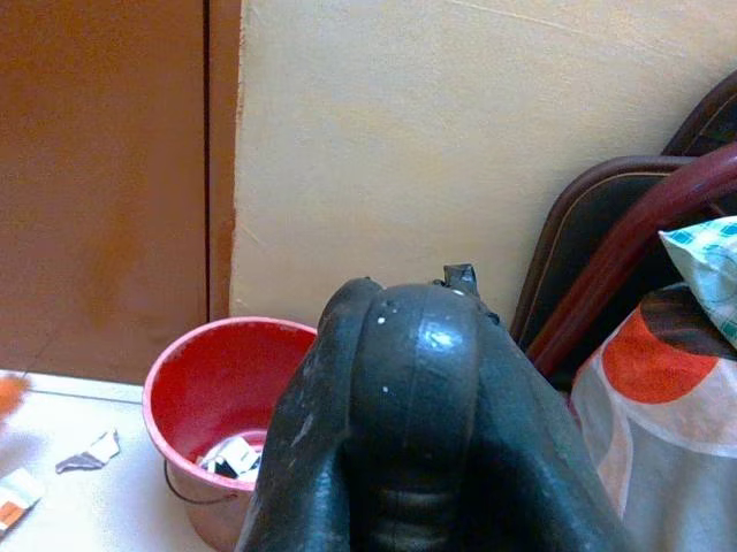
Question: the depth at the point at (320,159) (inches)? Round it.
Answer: 24

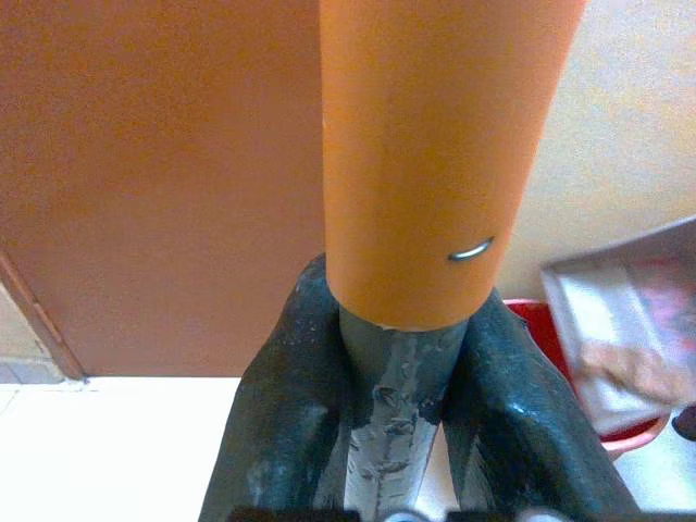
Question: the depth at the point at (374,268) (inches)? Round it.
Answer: 2

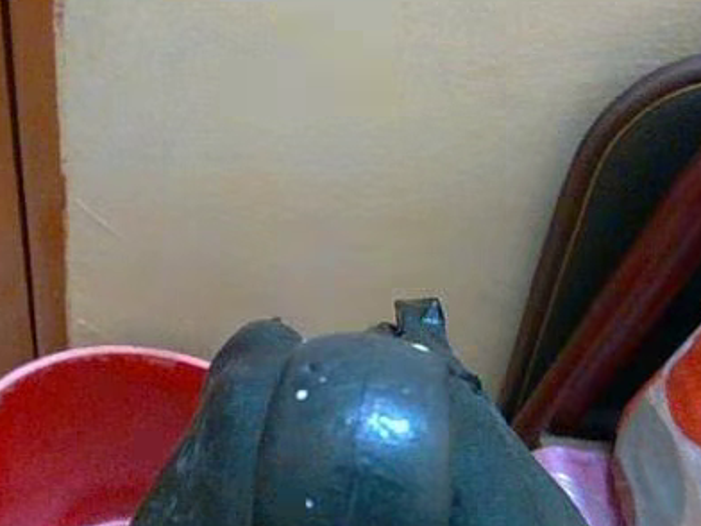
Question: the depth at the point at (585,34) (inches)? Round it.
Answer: 23

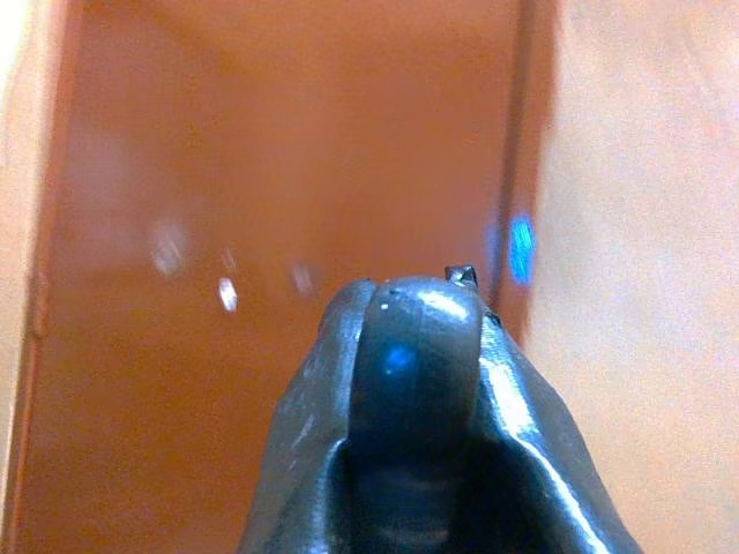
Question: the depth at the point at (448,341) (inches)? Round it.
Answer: 2

